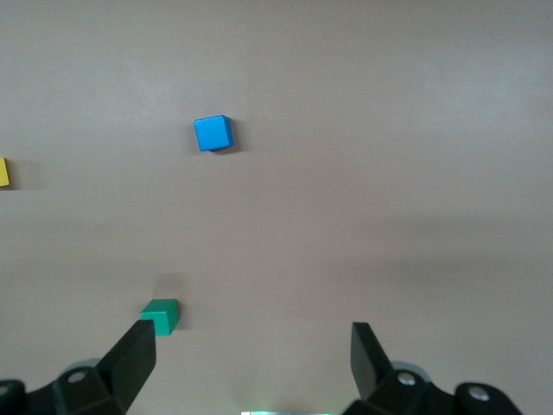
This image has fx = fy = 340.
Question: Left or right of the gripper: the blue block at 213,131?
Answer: left

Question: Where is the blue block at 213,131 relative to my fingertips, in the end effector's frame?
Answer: Left by 88mm, up by 138mm, forward by 381mm.

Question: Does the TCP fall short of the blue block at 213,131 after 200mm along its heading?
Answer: Yes.

